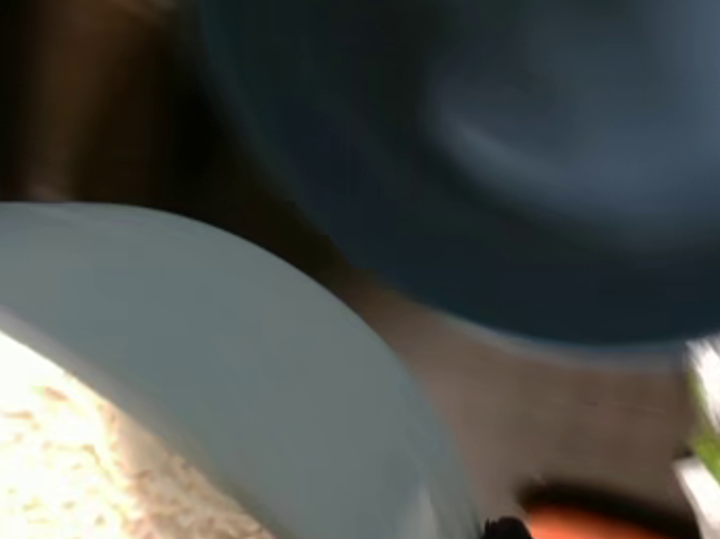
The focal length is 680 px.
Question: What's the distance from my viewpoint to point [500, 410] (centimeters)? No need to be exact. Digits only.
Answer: 20

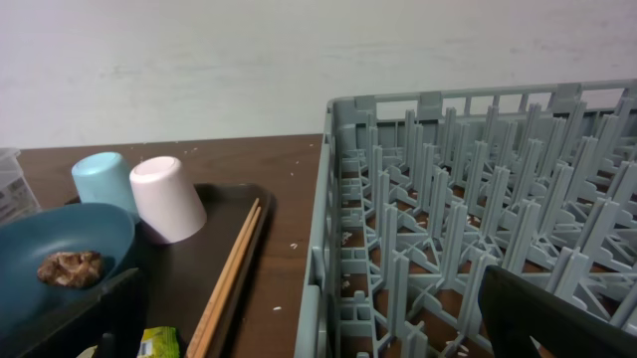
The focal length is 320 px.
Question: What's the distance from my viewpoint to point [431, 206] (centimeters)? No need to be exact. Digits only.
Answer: 31

